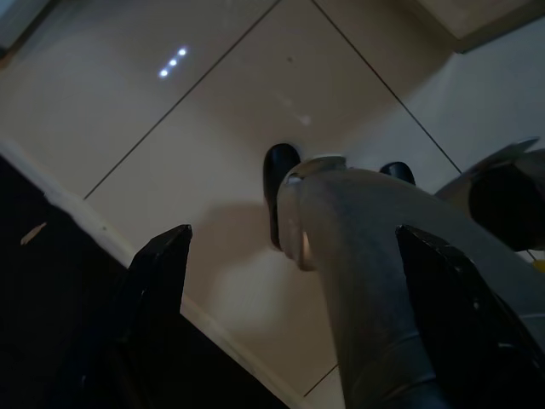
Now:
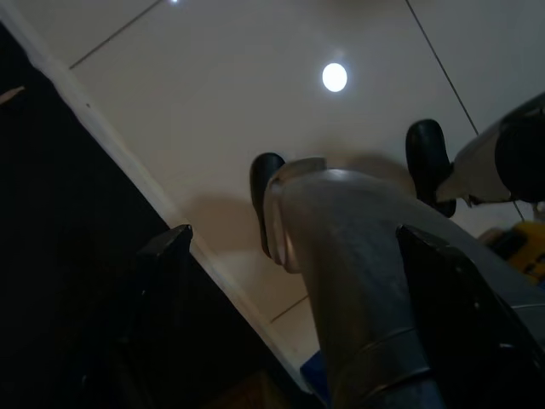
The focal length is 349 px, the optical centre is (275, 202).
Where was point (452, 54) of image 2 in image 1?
[429, 116]
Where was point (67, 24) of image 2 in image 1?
[76, 162]
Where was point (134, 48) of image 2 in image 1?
[137, 170]
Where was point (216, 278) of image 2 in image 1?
[245, 363]
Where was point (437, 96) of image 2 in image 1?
[423, 157]
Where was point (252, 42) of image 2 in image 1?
[241, 143]
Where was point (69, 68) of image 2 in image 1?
[83, 199]
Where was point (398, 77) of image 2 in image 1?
[383, 148]
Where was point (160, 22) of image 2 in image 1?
[156, 143]
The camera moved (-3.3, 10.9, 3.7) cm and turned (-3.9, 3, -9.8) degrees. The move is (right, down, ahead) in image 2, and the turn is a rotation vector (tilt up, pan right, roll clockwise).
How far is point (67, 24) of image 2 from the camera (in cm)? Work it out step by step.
In image 1: (76, 162)
Lens distortion: small
With the camera's turn undone = (76, 162) rotated by (3.9, -3, 9.8) degrees = (60, 100)
Disparity in y = 100 - 24 = 76 px
Pixels from centre = 100 - 202 = -102 px
Depth = (focal length · move down - pixels from centre · move ahead) / disparity = (349 · 10.9 - (-102) · 3.7) / 76 = (3804.1 - (-377.4)) / 76 = 4181.5 / 76 = 55.0 cm
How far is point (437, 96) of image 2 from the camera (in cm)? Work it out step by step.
In image 1: (423, 157)
Lens distortion: small
With the camera's turn undone = (423, 157) rotated by (3.9, -3, 9.8) degrees = (411, 158)
Disparity in y = 158 - 96 = 62 px
Pixels from centre = 158 - 202 = -44 px
Depth = (focal length · move down - pixels from centre · move ahead) / disparity = (349 · 10.9 - (-44) · 3.7) / 62 = (3804.1 - (-162.8)) / 62 = 3966.9 / 62 = 64.0 cm
